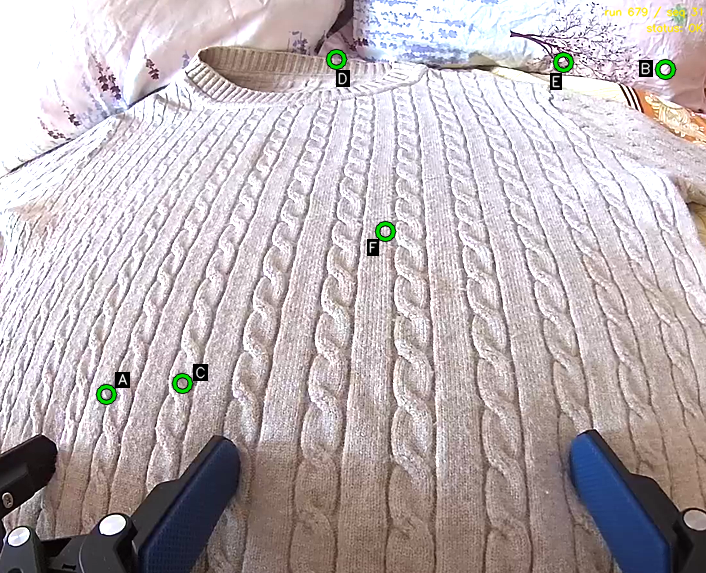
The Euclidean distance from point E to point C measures 39.0 cm.
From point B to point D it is 32.9 cm.
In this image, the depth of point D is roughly 34.6 cm.
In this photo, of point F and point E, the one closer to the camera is point F.
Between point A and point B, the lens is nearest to point A.
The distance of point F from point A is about 11.8 cm.
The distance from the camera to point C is 11.3 cm.
